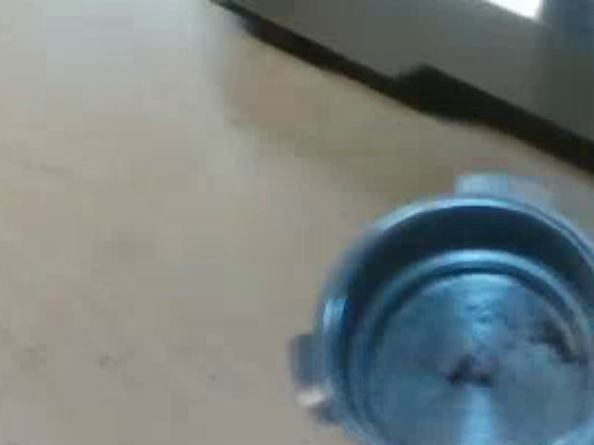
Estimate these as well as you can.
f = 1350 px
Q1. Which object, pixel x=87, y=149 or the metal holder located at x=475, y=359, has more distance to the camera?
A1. pixel x=87, y=149

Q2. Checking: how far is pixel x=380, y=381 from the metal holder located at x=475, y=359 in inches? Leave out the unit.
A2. 0.8

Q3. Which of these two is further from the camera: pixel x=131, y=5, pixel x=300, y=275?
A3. pixel x=131, y=5

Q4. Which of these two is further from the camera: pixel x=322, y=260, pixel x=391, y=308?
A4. pixel x=322, y=260

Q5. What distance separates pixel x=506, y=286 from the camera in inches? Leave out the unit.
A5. 10.6

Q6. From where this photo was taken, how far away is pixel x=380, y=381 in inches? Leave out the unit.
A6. 10.2

